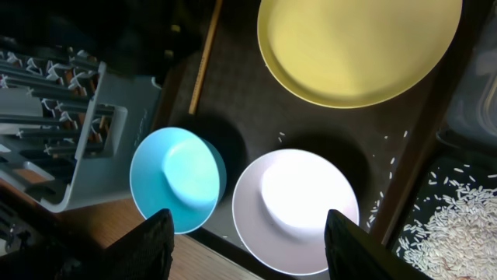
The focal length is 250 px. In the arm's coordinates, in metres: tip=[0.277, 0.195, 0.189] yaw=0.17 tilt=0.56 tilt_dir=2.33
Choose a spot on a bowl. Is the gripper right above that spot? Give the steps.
Bowl: at (292, 186)
Going straight down, the gripper lands at: (303, 176)
Error right in the image ≈ -0.012 m
Error up in the image ≈ -0.011 m
Image right, in the arm's axes = (cos(yaw), sin(yaw)) = (cos(0.17), sin(0.17)) = (0.986, 0.169)
Image up, in the arm's axes = (-sin(yaw), cos(yaw)) = (-0.169, 0.986)
Move = error right · image right + error up · image up = -0.012 · (0.986, 0.169) + (-0.011) · (-0.169, 0.986) = (-0.010, -0.013) m
New position = tip + move = (0.277, 0.195) + (-0.010, -0.013) = (0.267, 0.182) m
Distance to move = √((-0.010)² + (-0.013)²) = 0.016 m
Lined up (within 0.02 m)? 0.016 < 0.02, so yes
